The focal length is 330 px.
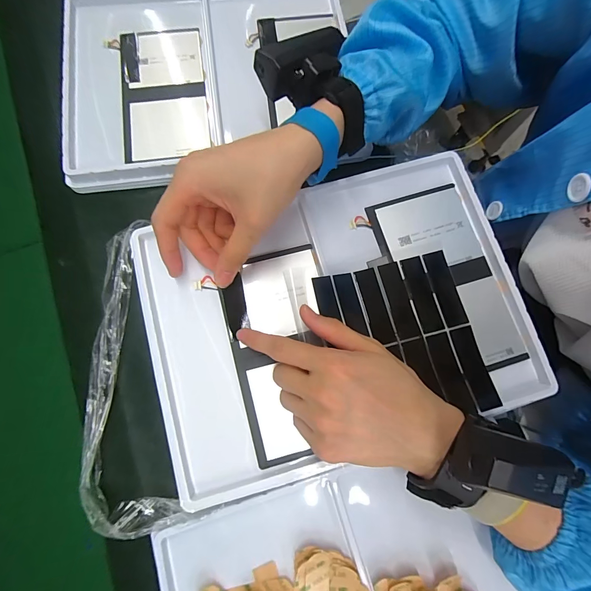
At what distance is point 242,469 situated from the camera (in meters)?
0.27

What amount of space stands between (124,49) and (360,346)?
0.42 meters

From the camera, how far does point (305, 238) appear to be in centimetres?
30.6

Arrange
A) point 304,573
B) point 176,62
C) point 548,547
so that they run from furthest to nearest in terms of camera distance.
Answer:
point 176,62, point 304,573, point 548,547

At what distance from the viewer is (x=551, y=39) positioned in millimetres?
253

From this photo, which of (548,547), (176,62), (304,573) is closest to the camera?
(548,547)

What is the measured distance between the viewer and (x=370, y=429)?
8.75 inches

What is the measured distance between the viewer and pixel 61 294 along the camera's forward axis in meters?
0.33

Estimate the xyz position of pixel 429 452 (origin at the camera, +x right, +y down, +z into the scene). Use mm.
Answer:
(92, 108, 223)

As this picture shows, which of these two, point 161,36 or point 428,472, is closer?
point 428,472

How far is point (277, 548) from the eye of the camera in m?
0.28

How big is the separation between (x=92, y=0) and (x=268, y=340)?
0.47 metres

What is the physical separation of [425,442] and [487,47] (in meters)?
0.33

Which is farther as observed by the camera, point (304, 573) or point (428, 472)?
point (304, 573)

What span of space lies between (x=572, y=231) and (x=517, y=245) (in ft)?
0.54

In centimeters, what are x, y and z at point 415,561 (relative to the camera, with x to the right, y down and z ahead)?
(10.1, 22.3, 27.4)

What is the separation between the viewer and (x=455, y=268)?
0.988ft

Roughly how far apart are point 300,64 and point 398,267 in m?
0.18

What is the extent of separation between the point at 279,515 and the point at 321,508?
0.122 ft

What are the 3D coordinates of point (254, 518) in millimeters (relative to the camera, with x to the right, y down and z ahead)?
(-36, 194, 283)

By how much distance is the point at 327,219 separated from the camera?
0.31m

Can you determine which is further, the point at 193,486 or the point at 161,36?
the point at 161,36

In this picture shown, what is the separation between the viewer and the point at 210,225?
0.29 metres
